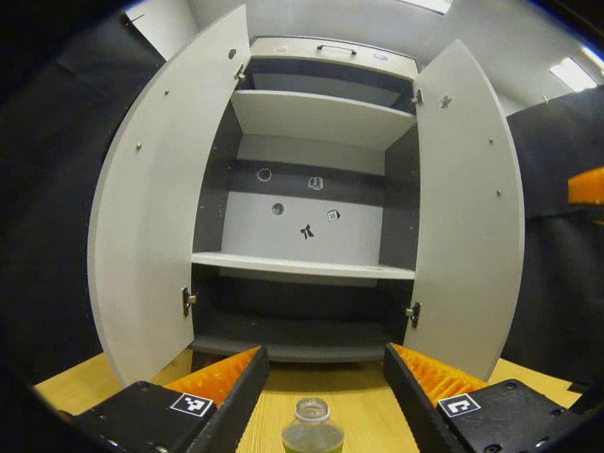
Looking at this photo, what's the depth of the spot at pixel (416, 250) in mm? Answer in a sentence. Answer: The distance between the camera and the spot at pixel (416, 250) comes out to 455 millimeters.
Work out how far the spot at pixel (160, 374) is from the camera's viewpoint. Answer in mm. Answer in a sentence. Answer: Along the camera's viewing axis, the spot at pixel (160, 374) is 368 millimeters out.
Calculate the distance from the spot at pixel (327, 158) to the spot at pixel (351, 253). Answer in mm. Answer in a sentence. Answer: The spot at pixel (351, 253) lies at a distance from the spot at pixel (327, 158) of about 339 millimeters.
